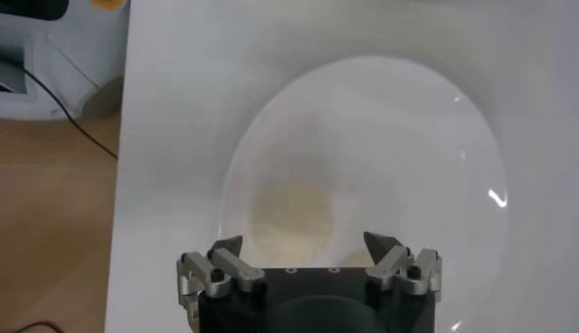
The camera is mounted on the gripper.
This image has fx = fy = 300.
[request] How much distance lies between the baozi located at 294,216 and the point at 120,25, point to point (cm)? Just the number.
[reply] 70.9
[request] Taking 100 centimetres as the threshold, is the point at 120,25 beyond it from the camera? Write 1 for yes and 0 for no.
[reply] 0
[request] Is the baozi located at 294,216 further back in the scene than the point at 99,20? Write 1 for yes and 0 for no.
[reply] 0
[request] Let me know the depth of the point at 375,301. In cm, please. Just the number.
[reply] 14.2
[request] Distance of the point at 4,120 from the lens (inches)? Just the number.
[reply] 35.6
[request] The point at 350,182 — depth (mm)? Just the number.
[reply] 309
